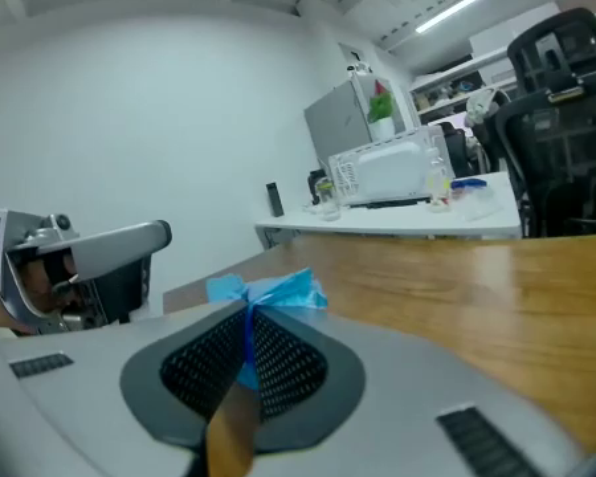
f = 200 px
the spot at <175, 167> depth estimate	91 cm.
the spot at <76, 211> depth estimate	61 cm.
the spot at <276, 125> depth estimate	127 cm.
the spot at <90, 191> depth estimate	65 cm.
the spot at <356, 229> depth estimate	67 cm.
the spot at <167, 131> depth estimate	85 cm.
